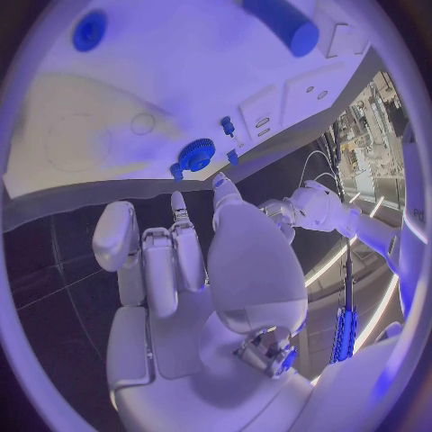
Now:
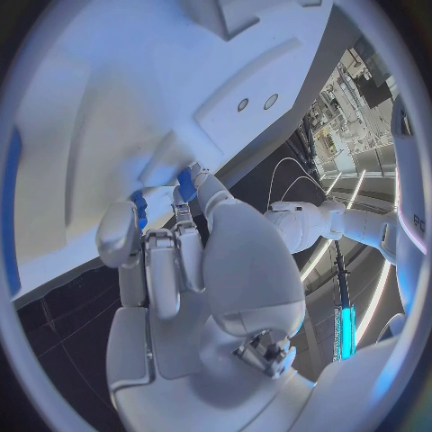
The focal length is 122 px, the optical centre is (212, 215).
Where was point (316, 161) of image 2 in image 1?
[340, 167]
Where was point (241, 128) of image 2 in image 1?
[300, 106]
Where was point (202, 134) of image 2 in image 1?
[282, 97]
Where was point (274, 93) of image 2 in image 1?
[324, 89]
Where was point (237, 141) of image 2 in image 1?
[292, 116]
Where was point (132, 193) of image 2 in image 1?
[227, 114]
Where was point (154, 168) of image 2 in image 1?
[255, 101]
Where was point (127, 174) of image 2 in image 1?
[239, 94]
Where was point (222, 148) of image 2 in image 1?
[284, 116]
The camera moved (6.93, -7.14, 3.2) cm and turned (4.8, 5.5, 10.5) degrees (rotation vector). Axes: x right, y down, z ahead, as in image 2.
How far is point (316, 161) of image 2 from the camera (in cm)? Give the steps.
Same point in image 1: (340, 167)
Lens distortion: too large to triangulate
Estimated depth ≈ 49.5 cm
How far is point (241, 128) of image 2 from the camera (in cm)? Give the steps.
Same point in image 1: (300, 106)
Lens distortion: too large to triangulate
Estimated depth ≈ 13.5 cm
